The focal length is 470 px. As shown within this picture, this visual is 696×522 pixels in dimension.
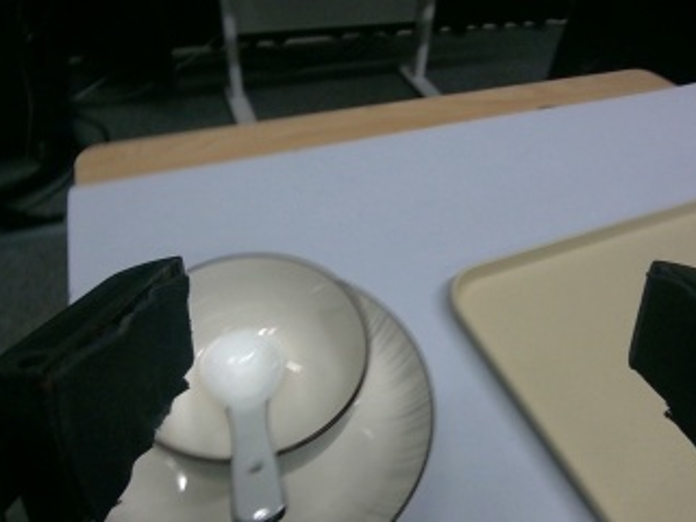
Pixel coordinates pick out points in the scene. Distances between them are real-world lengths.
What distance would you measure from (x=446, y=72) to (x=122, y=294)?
220.0 centimetres

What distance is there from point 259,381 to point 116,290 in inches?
7.42

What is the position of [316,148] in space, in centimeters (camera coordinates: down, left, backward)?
(-11.0, 3.1, -46.6)

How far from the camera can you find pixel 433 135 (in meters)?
0.496

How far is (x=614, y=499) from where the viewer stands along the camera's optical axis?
0.242 meters

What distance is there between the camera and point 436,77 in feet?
6.613

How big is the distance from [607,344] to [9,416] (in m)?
0.336

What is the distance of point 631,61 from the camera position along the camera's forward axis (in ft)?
3.919

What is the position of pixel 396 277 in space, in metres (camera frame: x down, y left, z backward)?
(0.012, -0.036, -0.350)

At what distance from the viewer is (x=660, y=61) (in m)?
1.099

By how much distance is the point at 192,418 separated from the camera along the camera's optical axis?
0.234 meters

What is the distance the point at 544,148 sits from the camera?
0.491 metres

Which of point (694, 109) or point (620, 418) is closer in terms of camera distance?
point (620, 418)

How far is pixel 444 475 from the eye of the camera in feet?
0.815

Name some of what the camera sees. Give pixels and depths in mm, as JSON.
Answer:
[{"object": "white spoon", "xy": [246, 420], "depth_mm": 198}, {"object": "bowl", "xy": [327, 327], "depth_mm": 252}]

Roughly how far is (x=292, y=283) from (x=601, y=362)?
0.682 ft

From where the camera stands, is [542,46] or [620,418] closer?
[620,418]

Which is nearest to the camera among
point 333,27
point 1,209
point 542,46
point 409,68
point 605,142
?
point 605,142
